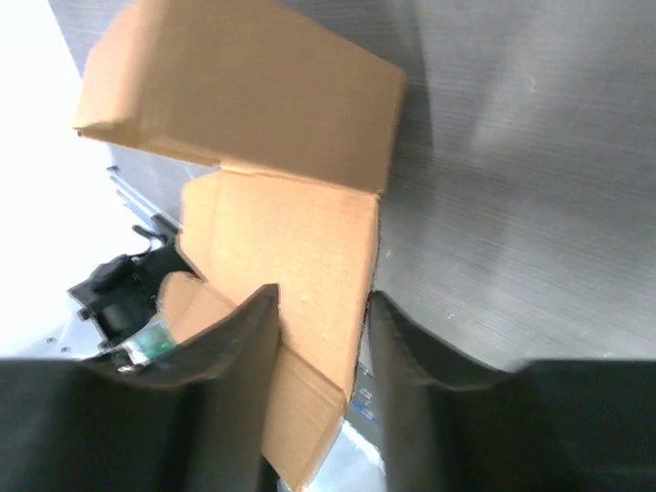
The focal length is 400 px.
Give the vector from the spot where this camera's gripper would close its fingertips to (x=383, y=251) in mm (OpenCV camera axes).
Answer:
(35, -14, 91)

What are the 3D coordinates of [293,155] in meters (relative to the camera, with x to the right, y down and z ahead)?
(-0.012, -0.029, 0.130)

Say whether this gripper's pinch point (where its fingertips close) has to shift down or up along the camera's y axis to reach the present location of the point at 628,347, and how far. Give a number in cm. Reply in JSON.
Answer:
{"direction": "down", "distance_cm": 2.2}

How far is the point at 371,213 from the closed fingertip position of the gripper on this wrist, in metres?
0.036

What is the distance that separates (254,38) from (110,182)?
0.728 m

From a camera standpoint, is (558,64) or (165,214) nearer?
(558,64)

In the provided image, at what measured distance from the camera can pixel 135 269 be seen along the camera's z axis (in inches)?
19.31

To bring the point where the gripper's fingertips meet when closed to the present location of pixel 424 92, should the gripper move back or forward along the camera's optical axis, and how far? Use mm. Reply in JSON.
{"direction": "forward", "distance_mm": 21}

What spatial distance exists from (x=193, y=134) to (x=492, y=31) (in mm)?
108

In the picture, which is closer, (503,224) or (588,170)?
(588,170)

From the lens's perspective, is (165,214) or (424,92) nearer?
(424,92)

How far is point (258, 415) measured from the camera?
10.5cm

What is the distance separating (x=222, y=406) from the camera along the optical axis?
69 mm

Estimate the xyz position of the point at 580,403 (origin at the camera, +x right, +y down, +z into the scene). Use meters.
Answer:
(0.020, 0.013, 0.032)

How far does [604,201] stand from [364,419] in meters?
0.302

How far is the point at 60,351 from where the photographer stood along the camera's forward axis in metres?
0.433

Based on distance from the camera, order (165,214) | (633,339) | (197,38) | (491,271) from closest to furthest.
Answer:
(197,38) < (633,339) < (491,271) < (165,214)

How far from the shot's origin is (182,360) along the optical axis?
0.077m

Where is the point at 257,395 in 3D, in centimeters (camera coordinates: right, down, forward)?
(-1.8, 3.8, 10.2)

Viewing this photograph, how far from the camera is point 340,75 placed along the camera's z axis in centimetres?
13.7

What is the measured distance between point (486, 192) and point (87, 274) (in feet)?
2.670

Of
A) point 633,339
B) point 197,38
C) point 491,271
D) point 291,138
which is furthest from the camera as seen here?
point 491,271

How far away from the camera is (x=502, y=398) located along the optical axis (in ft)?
0.133

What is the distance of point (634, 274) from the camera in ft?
0.461

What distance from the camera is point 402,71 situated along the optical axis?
6.35 inches

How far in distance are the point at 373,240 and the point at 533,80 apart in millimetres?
78

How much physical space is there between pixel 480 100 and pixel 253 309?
0.115m
